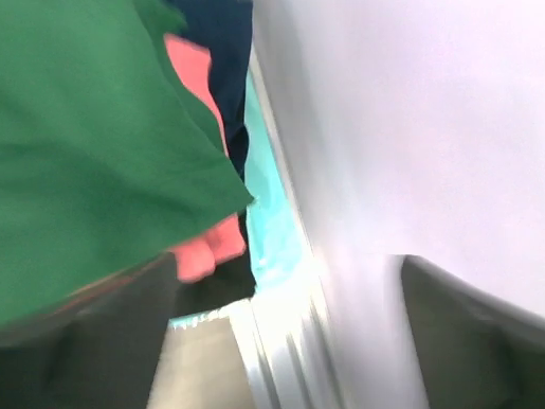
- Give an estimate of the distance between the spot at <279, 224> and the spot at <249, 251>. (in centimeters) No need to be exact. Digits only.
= 5
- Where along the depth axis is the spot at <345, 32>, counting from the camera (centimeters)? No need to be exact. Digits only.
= 27
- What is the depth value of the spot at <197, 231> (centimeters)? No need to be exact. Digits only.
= 24
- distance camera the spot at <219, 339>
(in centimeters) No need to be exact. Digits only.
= 35
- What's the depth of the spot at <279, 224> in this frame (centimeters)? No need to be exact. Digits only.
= 37
